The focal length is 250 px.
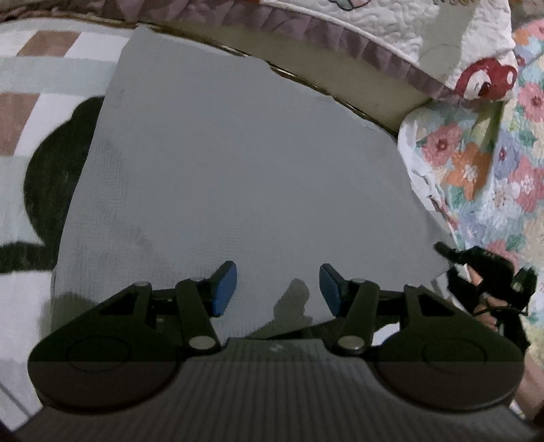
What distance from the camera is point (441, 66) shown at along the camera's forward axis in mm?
396

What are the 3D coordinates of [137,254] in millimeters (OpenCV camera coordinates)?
(-80, 26, 131)

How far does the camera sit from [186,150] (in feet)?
0.62

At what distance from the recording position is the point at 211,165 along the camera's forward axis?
199mm

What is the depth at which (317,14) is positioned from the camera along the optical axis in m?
0.30

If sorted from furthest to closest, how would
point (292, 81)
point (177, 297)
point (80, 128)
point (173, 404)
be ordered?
point (292, 81), point (80, 128), point (177, 297), point (173, 404)

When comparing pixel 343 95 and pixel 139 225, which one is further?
pixel 343 95

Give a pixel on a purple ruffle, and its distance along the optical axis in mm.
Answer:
[340, 30], 326 mm

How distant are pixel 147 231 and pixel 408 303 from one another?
5.60 inches

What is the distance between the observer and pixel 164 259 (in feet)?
0.46

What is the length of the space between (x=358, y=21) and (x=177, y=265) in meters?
0.43

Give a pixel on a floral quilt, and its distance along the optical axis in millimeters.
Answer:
[482,163], 585 millimeters

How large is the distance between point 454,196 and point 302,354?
788 millimetres

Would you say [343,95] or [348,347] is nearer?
[348,347]

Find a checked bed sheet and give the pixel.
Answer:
[40,68]

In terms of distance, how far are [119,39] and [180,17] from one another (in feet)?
0.30

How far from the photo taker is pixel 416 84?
17.01 inches

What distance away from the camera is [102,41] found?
191 mm

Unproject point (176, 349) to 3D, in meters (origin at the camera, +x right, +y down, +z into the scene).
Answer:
(-0.026, 0.037, 0.056)

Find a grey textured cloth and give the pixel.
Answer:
(245, 177)

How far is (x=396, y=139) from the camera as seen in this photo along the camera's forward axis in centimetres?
60.7
